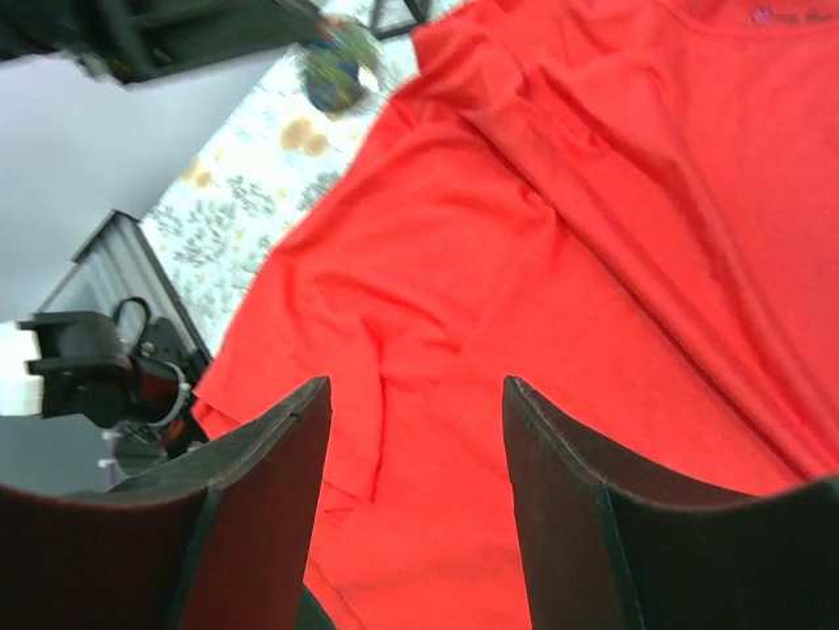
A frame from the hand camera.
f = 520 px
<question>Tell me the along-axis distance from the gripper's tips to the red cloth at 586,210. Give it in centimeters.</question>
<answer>22.4 centimeters</answer>
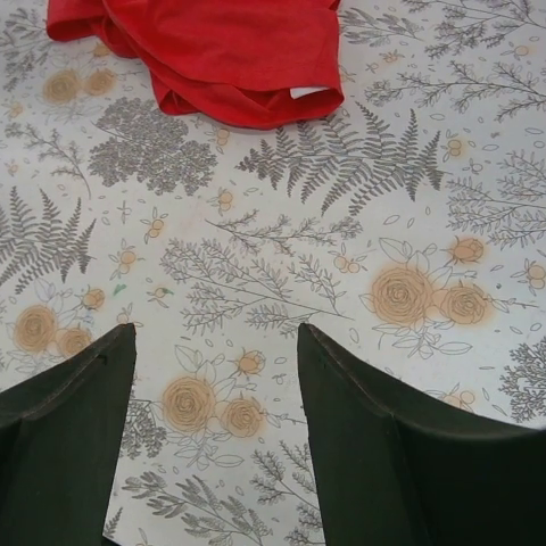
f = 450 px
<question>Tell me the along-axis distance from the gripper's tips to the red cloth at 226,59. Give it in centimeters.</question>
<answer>28.4 centimeters</answer>
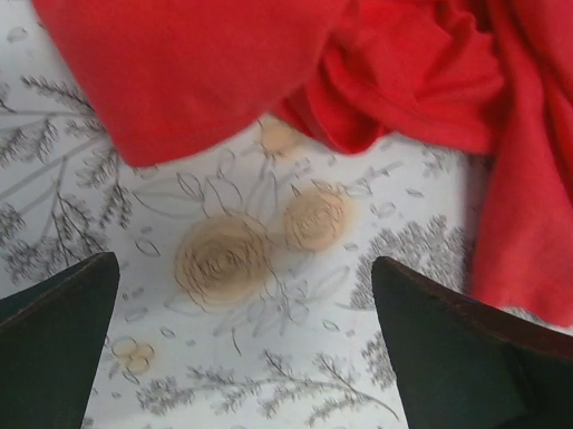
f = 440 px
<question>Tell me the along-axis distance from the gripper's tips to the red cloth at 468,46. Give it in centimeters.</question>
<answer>7.1 centimeters</answer>
